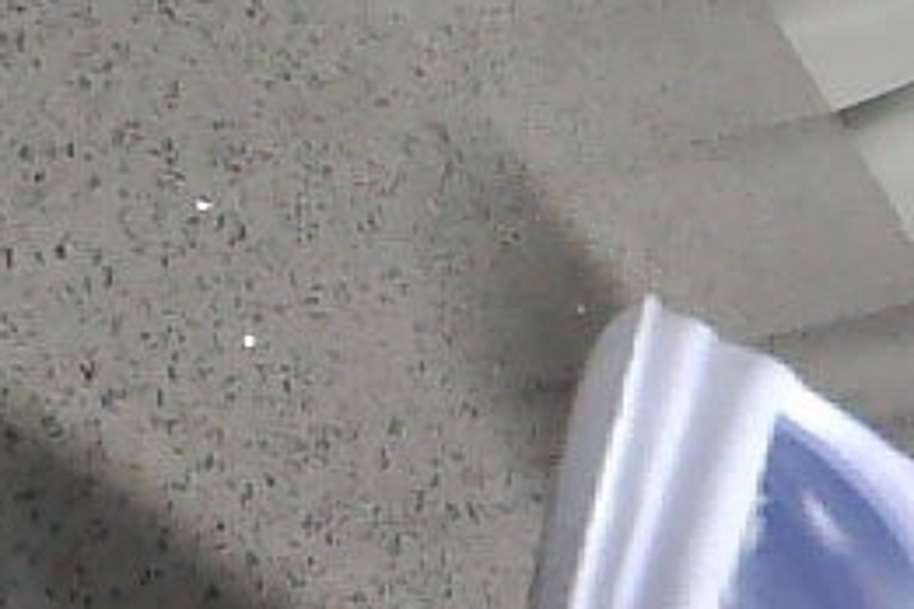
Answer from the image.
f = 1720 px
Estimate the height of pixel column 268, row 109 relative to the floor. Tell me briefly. It's 0.0 centimeters up.
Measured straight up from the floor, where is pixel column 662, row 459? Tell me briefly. Its height is 14.9 centimeters.
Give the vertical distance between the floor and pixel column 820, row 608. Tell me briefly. Its height is 14.6 centimeters.
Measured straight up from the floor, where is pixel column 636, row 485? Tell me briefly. Its height is 14.9 centimeters.
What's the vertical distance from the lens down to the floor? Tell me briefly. It's 19.6 centimeters up.
